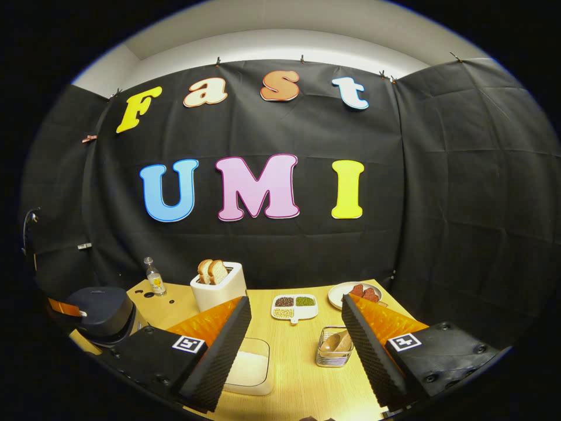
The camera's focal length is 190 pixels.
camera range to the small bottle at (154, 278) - 61 cm
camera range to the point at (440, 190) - 67 cm
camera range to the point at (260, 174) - 81 cm
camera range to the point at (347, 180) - 85 cm
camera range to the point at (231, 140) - 80 cm
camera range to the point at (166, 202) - 78 cm
